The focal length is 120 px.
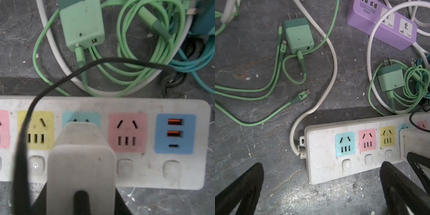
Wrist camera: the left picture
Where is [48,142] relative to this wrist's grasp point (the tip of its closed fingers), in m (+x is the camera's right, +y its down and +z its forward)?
(-0.031, -0.021, 0.009)

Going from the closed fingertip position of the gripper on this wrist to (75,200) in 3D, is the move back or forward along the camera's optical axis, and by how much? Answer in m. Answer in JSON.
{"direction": "back", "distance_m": 0.039}

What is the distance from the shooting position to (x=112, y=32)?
0.149 meters

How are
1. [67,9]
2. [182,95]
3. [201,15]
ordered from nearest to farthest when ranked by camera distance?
1. [67,9]
2. [201,15]
3. [182,95]

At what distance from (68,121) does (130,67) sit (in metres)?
0.095

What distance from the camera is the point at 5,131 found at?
9.3cm

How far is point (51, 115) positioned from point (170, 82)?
0.457ft

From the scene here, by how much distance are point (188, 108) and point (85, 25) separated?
117 millimetres

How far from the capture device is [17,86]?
126 mm

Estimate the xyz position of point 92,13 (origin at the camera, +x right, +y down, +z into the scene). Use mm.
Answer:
(-15, -83, 113)

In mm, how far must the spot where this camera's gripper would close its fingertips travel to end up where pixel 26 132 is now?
59

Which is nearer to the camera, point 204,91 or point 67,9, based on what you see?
point 67,9

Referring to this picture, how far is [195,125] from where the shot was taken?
0.126m

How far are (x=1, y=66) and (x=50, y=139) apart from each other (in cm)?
10.9

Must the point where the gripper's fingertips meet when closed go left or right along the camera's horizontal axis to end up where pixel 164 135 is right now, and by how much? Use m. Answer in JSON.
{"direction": "right", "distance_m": 0.070}

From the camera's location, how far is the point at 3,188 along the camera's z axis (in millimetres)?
121

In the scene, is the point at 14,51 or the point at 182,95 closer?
the point at 14,51

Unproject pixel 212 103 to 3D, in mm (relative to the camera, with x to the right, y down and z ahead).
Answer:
(116, -5, 170)

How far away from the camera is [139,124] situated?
11.6 centimetres

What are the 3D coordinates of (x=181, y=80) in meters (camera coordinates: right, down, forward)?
(0.081, -0.028, 0.161)

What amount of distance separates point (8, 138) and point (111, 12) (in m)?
0.172

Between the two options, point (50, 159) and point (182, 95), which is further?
point (182, 95)

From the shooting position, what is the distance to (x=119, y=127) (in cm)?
11.2

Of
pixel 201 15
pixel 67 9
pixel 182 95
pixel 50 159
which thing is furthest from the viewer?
pixel 182 95

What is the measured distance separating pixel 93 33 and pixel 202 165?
15.0cm

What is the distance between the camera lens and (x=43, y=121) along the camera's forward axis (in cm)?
9.8

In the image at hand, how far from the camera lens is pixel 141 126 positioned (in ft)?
0.381
